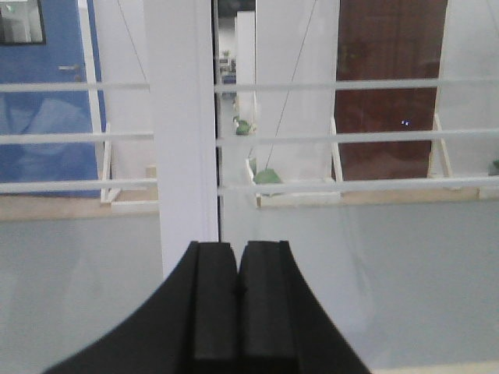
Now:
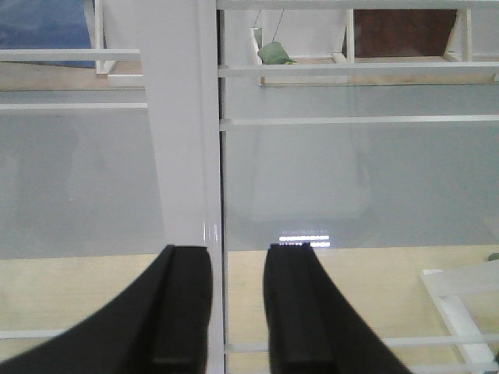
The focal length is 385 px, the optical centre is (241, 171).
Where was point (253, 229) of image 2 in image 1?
hidden
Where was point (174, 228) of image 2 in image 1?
hidden
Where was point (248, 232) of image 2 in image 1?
hidden
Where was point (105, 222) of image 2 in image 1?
[108, 292]
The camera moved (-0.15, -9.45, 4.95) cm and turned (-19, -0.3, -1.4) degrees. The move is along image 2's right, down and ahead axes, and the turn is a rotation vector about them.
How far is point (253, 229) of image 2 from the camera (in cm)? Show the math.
Match in image 1: hidden, so can't triangulate
Estimated depth ≈ 53.3 cm
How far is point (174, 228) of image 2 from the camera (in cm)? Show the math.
Match in image 1: hidden, so can't triangulate
Estimated depth ≈ 49.8 cm
